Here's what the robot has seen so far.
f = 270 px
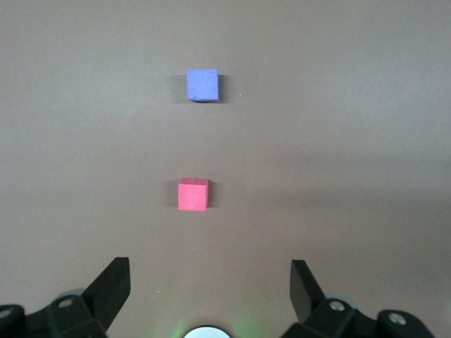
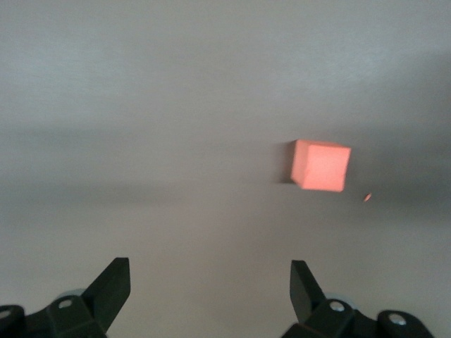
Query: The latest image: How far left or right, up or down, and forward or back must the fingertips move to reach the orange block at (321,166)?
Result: 13.9 cm right; 5.2 cm up; 21.5 cm forward.
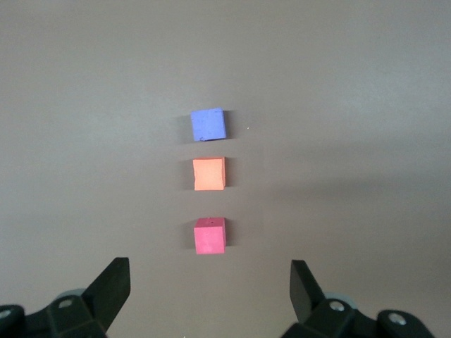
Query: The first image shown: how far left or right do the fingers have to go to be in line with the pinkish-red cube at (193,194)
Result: 6.5 cm left.
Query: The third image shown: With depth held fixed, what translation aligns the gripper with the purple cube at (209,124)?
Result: 2.7 cm left; 12.1 cm up.
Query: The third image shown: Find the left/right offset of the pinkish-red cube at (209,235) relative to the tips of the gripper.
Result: 2.7 cm left.
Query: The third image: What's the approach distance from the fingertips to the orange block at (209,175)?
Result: 38.9 cm.
